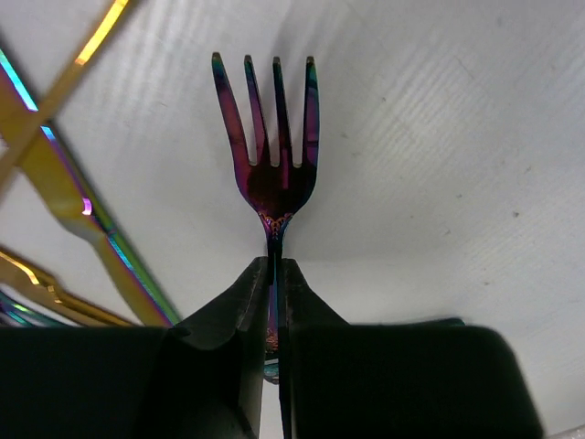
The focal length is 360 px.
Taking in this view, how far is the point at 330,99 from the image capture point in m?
0.110

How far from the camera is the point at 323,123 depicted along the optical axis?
0.116 metres

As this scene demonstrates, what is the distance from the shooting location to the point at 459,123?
113mm

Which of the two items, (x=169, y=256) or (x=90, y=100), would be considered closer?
(x=90, y=100)

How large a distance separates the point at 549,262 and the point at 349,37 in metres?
0.127

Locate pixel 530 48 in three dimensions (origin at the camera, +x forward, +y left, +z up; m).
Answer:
(0.098, -0.067, 0.049)

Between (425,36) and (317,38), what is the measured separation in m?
0.030

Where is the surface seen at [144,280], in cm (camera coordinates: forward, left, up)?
(16.7, 6.7, -2.6)

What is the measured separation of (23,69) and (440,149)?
13.5 centimetres

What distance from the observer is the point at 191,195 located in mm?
136

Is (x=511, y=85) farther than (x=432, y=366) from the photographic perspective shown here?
Yes

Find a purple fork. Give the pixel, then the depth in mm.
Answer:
[274,187], 120 mm

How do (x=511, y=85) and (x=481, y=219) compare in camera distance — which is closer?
(x=511, y=85)

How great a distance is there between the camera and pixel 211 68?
0.347 ft

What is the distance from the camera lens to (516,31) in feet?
0.315

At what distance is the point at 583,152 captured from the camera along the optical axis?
118mm

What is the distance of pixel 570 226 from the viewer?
0.452ft

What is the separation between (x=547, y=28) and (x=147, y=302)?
0.185 m
